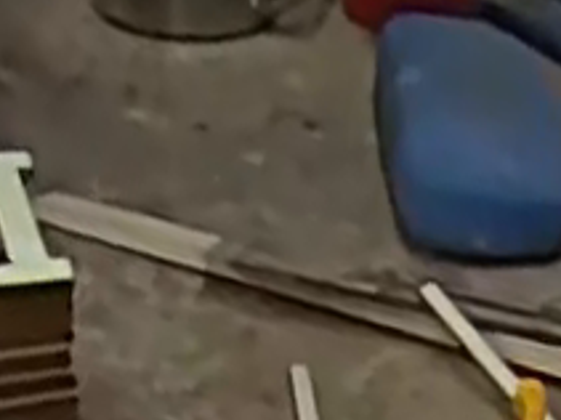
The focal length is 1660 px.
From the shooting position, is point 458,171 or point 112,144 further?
point 112,144

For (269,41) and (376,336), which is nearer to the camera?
(376,336)

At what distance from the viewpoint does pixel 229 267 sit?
0.570 meters

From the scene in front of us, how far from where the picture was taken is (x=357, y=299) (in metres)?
0.553

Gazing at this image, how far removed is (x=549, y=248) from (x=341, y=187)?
89 millimetres

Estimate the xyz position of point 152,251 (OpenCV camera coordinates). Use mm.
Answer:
(-45, 15, 588)

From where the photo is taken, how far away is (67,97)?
0.705 m

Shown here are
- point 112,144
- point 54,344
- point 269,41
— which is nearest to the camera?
point 54,344

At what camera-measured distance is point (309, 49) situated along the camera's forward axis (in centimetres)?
76.7

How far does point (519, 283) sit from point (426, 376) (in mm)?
76

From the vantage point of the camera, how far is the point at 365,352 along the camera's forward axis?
21.57 inches

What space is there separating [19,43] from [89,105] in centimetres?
6.9

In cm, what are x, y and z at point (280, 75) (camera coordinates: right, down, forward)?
(0.0, -6.0, 74.2)

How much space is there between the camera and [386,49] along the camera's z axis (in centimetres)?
72.1

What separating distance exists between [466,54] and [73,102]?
168mm

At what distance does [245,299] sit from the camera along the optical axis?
56.6 centimetres

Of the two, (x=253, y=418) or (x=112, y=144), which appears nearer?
(x=253, y=418)

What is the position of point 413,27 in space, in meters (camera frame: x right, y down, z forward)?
(0.057, -0.078, 0.713)

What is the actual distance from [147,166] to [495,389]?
193 mm

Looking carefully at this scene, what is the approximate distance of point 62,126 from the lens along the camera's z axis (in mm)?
680

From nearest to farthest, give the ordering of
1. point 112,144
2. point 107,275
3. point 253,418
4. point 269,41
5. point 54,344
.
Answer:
point 54,344
point 253,418
point 107,275
point 112,144
point 269,41

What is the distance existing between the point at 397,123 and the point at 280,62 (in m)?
0.120

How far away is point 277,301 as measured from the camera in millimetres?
561
